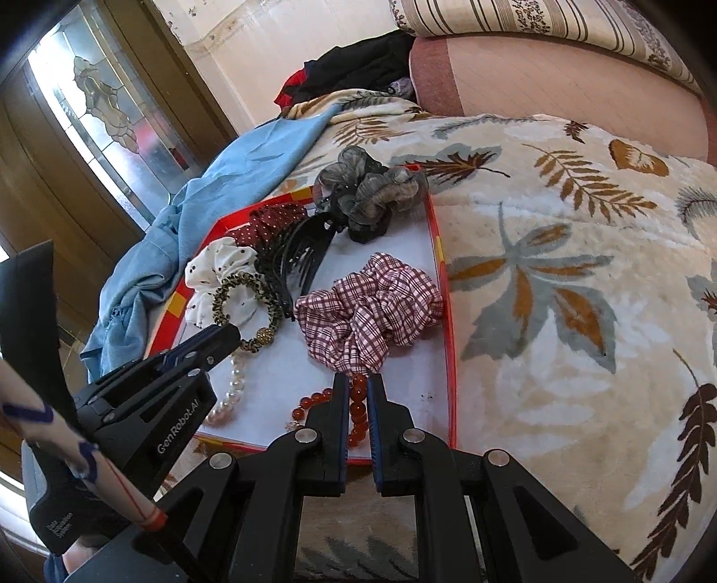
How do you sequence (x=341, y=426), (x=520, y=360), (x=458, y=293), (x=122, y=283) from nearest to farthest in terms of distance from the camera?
(x=341, y=426) → (x=520, y=360) → (x=458, y=293) → (x=122, y=283)

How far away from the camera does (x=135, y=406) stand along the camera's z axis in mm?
90

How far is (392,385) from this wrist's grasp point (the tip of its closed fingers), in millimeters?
35

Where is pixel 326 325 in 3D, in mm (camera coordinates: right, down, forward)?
(-17, 10, 172)

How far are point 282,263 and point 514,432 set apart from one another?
7.16 inches

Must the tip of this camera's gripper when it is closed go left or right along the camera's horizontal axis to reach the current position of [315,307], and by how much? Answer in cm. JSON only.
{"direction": "left", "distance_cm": 2.5}

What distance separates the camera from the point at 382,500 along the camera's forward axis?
12.0cm

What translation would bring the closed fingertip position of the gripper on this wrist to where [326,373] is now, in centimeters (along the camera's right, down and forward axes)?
(-1.9, 0.5, 4.4)

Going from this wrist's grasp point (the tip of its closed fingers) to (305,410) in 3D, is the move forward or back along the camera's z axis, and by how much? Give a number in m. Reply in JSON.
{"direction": "forward", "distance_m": 0.033}

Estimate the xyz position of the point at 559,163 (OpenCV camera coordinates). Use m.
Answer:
(0.248, -0.177, 0.228)

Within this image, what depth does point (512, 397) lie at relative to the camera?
13.1 centimetres

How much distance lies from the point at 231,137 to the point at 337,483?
131.2cm

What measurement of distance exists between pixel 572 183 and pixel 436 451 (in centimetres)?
31.2

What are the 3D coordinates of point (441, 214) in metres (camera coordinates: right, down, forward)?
(0.081, -0.089, 0.236)

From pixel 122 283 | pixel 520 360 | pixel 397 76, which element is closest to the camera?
pixel 520 360

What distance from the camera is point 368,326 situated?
14.5 centimetres

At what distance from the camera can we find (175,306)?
0.831ft

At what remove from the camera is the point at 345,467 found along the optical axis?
71mm

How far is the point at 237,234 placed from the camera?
252 millimetres

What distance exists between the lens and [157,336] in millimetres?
227

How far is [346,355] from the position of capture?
0.147m

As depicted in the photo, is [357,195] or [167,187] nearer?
[357,195]

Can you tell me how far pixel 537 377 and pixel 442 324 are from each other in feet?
0.224

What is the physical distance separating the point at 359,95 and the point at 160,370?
0.642 meters

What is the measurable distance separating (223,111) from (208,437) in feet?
4.167

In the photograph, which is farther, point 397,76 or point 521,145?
point 397,76
